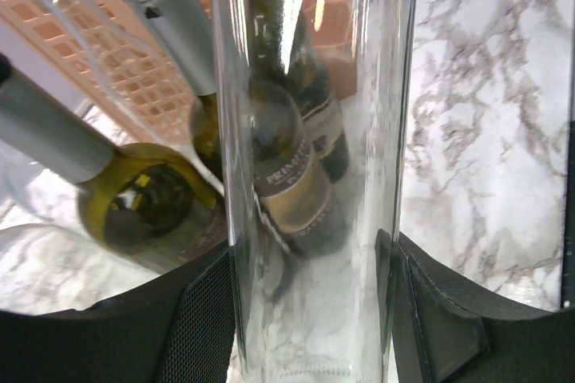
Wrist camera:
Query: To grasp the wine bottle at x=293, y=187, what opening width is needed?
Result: ~2.0 centimetres
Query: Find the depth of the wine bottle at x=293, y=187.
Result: ~10.0 centimetres
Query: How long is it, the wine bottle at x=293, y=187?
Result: ~5.3 centimetres
